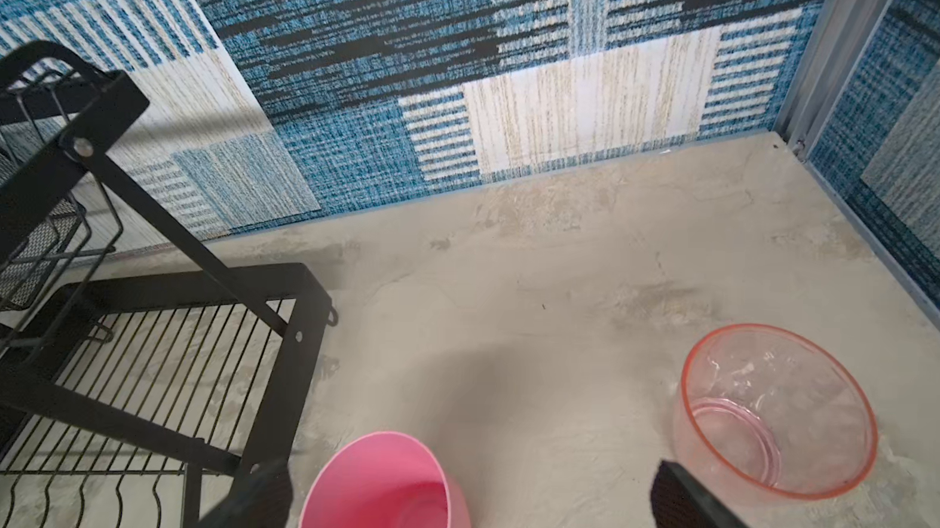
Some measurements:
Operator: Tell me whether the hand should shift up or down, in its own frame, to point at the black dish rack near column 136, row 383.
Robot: down
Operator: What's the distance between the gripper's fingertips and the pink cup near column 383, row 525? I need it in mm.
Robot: 222 mm
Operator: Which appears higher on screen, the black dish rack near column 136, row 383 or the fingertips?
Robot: the black dish rack near column 136, row 383
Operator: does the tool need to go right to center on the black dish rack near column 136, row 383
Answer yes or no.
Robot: no
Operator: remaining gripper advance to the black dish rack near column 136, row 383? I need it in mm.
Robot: 240 mm
